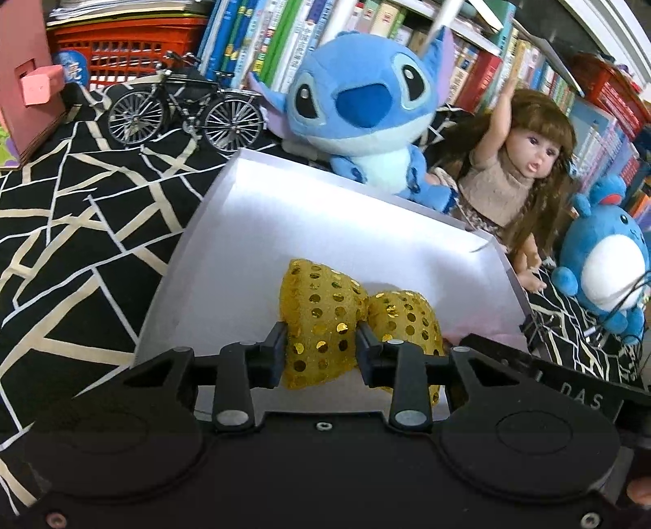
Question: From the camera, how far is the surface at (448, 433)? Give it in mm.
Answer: approximately 51 mm

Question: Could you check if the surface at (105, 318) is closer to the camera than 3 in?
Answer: no

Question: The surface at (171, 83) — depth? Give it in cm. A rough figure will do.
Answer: approximately 25 cm

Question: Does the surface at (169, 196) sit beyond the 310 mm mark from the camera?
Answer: no

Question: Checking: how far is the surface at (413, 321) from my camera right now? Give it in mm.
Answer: approximately 176 mm

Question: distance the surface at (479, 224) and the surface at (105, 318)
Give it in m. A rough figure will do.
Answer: approximately 0.40 m

